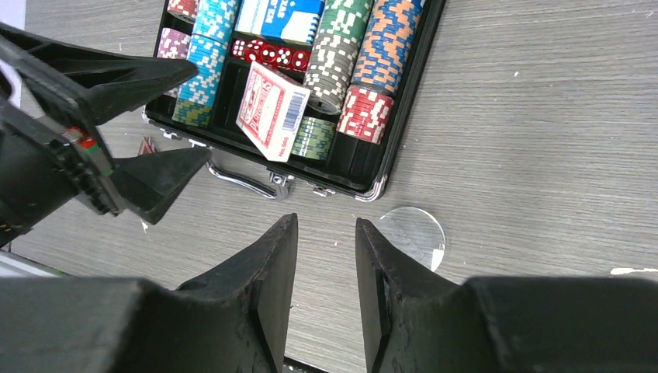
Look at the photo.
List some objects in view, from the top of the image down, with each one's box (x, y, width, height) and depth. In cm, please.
red dice: [232, 40, 14, 18]; 33.9 cm
red dice: [244, 40, 24, 23]; 32.7 cm
red dice: [276, 47, 16, 21]; 31.8 cm
red dice: [291, 51, 19, 21]; 31.1 cm
red playing card box: [236, 62, 74, 100]; 28.1 cm
clear plastic disc: [376, 207, 69, 64]; 29.3 cm

